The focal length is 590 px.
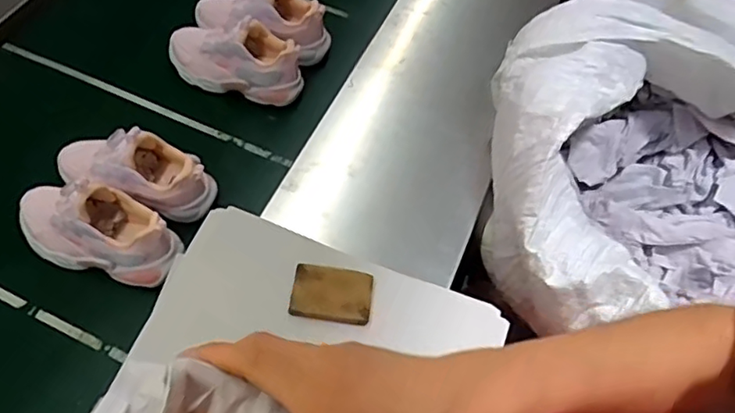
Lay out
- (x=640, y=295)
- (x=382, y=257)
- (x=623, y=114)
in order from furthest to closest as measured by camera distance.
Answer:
(x=623, y=114) → (x=382, y=257) → (x=640, y=295)

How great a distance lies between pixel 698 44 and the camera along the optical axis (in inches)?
29.60

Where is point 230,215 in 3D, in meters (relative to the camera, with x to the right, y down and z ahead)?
(-0.139, 0.009, 0.584)

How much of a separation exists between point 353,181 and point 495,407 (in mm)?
450

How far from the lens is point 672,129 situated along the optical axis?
2.879 ft

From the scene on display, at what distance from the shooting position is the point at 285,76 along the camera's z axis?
0.781 metres

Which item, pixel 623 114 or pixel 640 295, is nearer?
pixel 640 295

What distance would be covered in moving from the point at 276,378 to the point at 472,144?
568 mm

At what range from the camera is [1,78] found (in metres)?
0.833

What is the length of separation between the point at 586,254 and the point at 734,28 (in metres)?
0.442

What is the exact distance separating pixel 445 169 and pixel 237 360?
0.517 metres

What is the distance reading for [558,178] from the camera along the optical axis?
0.678 metres

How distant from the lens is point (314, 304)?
0.523 meters

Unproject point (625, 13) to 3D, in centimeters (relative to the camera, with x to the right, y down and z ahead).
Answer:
(31.8, -23.9, 75.6)

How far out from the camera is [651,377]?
1.118 ft

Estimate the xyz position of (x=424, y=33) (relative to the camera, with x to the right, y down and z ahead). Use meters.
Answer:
(0.085, -0.261, 0.894)

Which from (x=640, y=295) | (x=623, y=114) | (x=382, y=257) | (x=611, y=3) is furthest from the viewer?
(x=623, y=114)

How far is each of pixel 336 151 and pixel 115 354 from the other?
13.86 inches

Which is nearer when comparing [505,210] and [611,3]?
[505,210]

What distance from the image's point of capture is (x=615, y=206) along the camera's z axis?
2.723 feet

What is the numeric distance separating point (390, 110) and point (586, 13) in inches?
10.41

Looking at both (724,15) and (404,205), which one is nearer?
(404,205)

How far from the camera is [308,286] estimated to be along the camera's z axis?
20.93 inches
